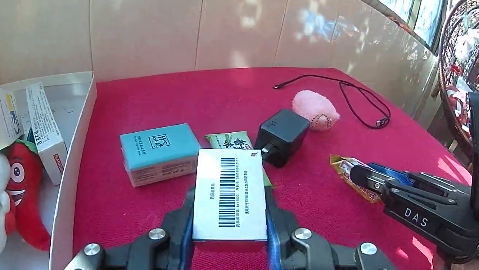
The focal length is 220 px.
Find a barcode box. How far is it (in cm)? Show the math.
Location: (229, 189)
Edge pixels: (195, 194), (264, 195)
Size in pixels = sqrt((264 - 195)^2 + (195 - 194)^2) = 69 px
Physical size ≈ 3.3 cm
Depth = focal length * physical size / size in pixels = 220 * 3.3 / 69 = 10.5 cm
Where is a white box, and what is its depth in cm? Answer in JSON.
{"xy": [51, 147], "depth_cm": 14.8}
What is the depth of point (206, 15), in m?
0.37
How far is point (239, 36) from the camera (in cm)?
42.3
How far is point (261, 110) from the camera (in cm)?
33.6
